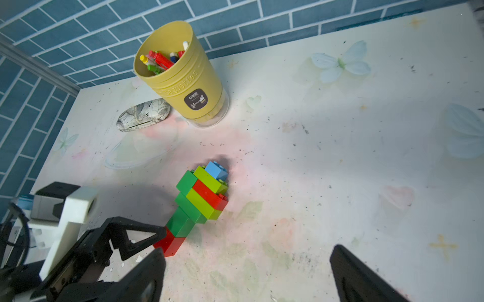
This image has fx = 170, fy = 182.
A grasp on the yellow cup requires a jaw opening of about 11.0 cm.
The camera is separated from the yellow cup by 29.4 cm.
